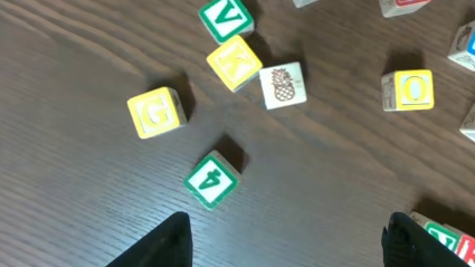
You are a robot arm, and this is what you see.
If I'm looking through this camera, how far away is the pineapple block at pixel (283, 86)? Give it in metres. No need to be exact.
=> roughly 0.27 metres
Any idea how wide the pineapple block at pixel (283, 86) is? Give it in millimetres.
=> roughly 31 millimetres
